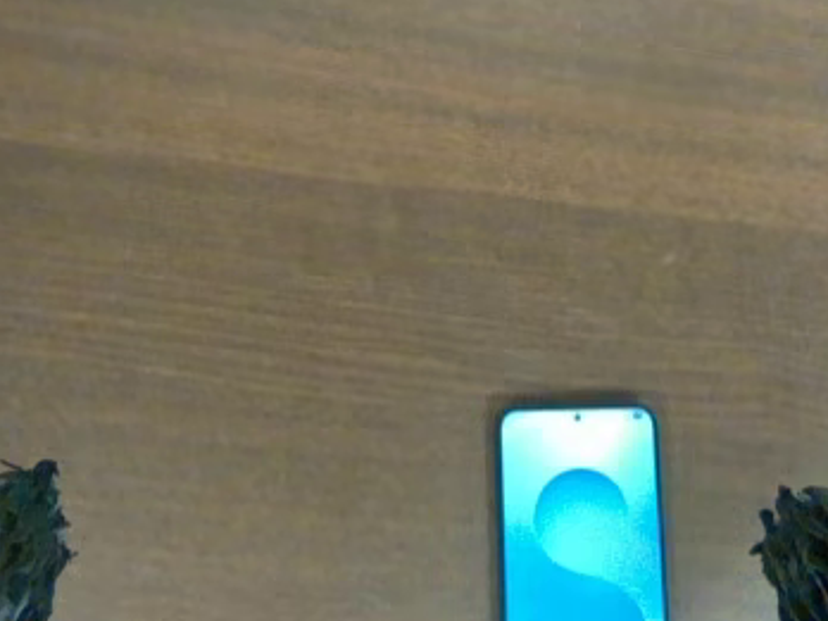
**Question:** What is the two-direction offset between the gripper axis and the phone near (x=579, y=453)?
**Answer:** 6.9 centimeters right, 17.0 centimeters down

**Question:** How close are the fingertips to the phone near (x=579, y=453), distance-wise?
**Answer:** Approx. 27.8 centimeters

